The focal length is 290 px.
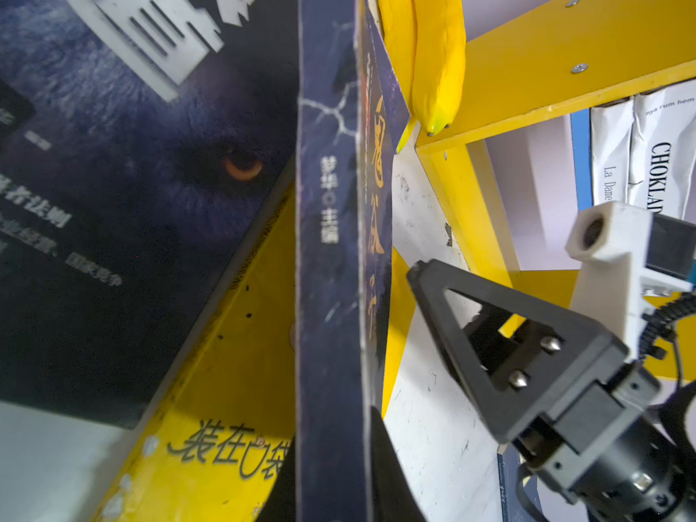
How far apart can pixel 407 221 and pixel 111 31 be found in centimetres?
24.0

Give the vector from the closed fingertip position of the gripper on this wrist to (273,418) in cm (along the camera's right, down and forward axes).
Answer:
(-3.5, 2.2, 4.7)

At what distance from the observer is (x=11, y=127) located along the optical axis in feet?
0.256

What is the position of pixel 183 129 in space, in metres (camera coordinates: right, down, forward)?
(-0.063, -0.047, 0.111)

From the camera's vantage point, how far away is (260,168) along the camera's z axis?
136 mm

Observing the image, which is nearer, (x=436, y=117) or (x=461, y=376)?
(x=461, y=376)

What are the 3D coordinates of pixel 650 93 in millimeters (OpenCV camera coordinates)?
(216, -112, 211)

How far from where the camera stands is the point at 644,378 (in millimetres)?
127

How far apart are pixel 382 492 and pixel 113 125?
12.6cm

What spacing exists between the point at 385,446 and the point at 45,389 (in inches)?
3.92

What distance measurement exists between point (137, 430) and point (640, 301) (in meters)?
0.234

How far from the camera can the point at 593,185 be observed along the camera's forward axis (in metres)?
0.275

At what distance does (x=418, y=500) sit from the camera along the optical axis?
0.283 m

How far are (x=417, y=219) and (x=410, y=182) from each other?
37 mm

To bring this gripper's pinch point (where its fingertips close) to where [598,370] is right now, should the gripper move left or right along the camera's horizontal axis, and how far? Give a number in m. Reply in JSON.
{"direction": "right", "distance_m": 0.109}

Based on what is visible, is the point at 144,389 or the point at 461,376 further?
the point at 461,376

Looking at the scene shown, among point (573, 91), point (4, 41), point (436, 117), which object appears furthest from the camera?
point (573, 91)

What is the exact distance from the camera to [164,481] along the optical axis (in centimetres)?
10.8

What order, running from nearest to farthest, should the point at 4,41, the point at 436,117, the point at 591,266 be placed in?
the point at 4,41 < the point at 591,266 < the point at 436,117

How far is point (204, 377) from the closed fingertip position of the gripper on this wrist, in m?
0.062

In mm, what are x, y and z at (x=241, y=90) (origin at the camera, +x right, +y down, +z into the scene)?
(-47, -71, 129)

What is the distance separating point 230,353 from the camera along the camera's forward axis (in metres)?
0.128

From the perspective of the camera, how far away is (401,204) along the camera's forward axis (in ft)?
0.924

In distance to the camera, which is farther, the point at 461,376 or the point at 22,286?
the point at 461,376

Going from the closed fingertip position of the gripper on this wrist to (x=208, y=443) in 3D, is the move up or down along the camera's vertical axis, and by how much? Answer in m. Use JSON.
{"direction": "down", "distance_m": 0.020}

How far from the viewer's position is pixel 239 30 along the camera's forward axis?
0.422 feet

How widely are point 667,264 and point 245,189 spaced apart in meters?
0.214
